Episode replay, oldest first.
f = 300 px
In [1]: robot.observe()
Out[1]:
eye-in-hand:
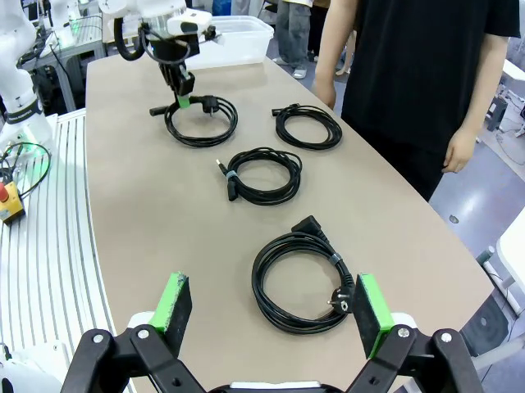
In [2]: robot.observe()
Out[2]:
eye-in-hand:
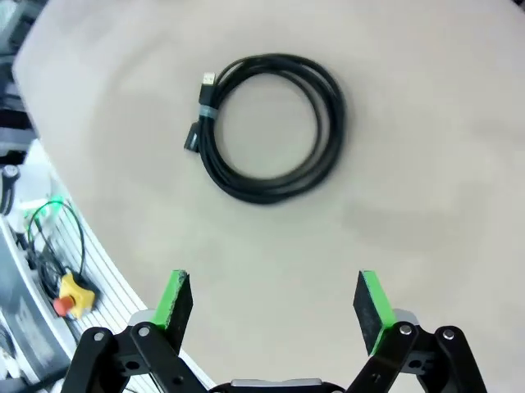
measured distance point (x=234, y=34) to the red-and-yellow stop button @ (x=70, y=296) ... 598 mm
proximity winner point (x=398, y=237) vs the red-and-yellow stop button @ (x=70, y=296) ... Point (x=398, y=237)
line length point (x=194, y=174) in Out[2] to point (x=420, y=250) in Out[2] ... 248 mm
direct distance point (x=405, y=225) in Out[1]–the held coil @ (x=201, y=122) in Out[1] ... 481 mm
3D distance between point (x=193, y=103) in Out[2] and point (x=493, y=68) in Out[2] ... 332 mm
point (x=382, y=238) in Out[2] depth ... 264 mm
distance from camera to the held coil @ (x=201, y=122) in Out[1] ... 644 mm
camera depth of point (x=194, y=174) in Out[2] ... 322 mm
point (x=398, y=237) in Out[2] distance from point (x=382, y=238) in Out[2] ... 15 mm
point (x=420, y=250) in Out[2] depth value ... 252 mm
